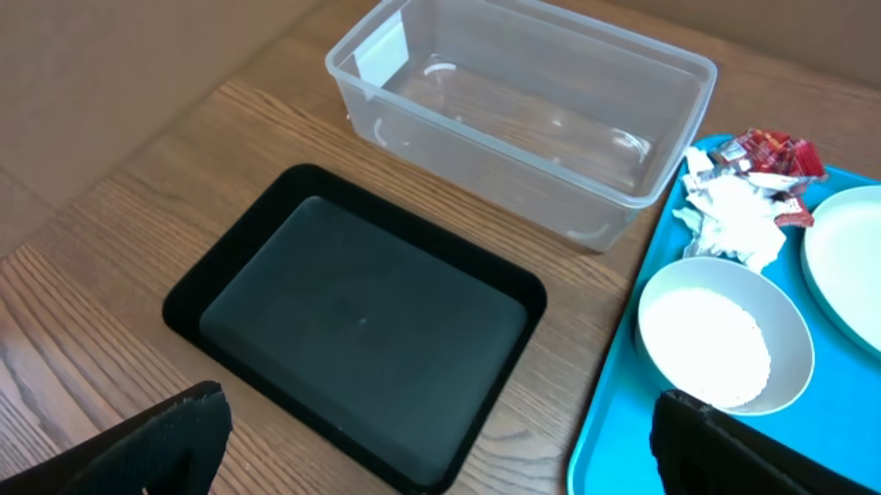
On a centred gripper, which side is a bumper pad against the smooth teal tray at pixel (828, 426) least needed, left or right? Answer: Left.
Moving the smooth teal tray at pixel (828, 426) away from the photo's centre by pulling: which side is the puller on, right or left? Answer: Right.
